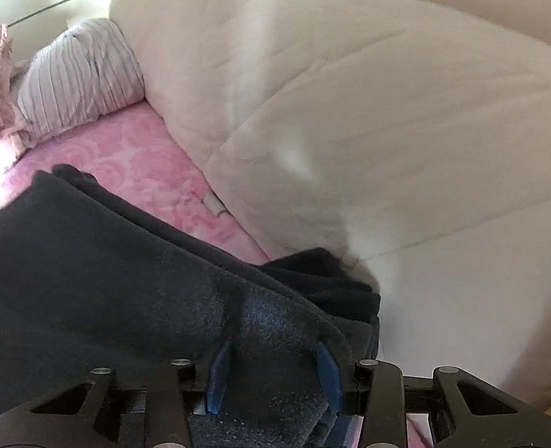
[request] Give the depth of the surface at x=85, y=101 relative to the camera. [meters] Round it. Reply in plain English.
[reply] The range from the camera to the surface at x=85, y=101 is 0.72 m.
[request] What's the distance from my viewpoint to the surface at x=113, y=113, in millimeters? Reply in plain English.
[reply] Looking through the camera, the surface at x=113, y=113 is about 790 mm away.
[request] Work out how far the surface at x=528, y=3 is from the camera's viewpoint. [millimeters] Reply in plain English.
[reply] From the lens, the surface at x=528, y=3 is about 236 mm away.
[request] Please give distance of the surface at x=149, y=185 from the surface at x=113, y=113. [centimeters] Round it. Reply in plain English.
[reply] Measured in 3D, the distance from the surface at x=149, y=185 to the surface at x=113, y=113 is 36 cm.
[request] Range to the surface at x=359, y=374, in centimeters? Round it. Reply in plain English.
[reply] The depth of the surface at x=359, y=374 is 9 cm.
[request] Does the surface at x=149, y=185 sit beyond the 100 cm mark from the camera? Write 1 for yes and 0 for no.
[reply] 0
